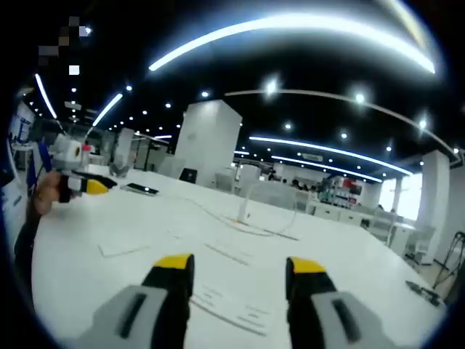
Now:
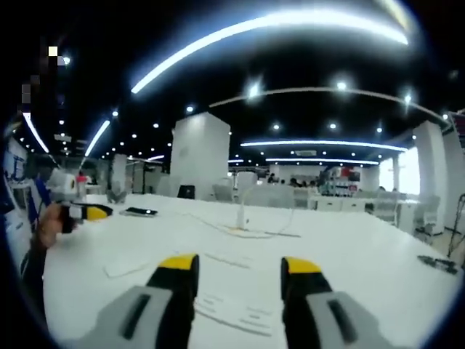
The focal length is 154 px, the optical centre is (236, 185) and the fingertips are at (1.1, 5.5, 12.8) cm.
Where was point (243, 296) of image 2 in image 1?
[241, 293]
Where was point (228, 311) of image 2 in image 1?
[227, 307]
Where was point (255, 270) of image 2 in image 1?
[254, 268]
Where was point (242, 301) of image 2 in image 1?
[241, 298]
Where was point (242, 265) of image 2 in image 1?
[241, 261]
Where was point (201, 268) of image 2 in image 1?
[196, 267]
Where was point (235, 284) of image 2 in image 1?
[234, 280]
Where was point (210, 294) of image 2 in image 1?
[209, 287]
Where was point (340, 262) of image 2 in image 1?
[337, 271]
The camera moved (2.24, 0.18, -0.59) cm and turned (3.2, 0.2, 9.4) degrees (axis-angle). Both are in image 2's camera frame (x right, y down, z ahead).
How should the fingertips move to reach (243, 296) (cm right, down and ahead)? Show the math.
Same point in image 1: (241, 293)
Lens distortion: too large to triangulate
Depth by eye ≈ 16.9 cm
Right of the camera ≈ 0.9 cm
Down from the camera ≈ 15.1 cm
From the fingertips = (right, down, depth) − fingertips = (0.9, 15.1, 16.9) − (1.1, 5.5, 12.8) = (-0.2, 9.6, 4.1) cm
Would the fingertips close on that exact spot? no
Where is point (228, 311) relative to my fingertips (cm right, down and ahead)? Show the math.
Same point in image 1: (227, 307)
Lens distortion: too large to triangulate
Depth by eye ≈ 13.7 cm
Right of the camera ≈ -1.0 cm
Down from the camera ≈ 15.0 cm
From the fingertips = (right, down, depth) − fingertips = (-1.0, 15.0, 13.7) − (1.1, 5.5, 12.8) = (-2.1, 9.5, 0.9) cm
Would the fingertips close on that exact spot? no
